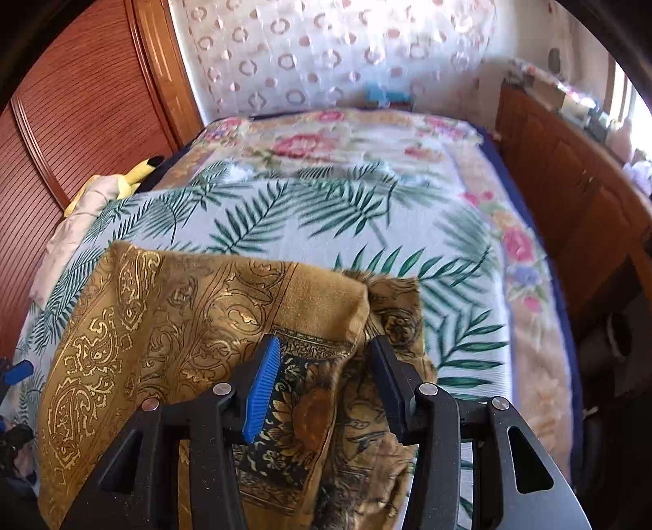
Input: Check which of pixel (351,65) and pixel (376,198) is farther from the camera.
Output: Pixel (351,65)
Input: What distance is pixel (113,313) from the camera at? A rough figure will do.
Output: 14 centimetres
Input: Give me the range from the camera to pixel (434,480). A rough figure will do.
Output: 4 centimetres
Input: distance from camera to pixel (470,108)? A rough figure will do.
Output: 128 centimetres
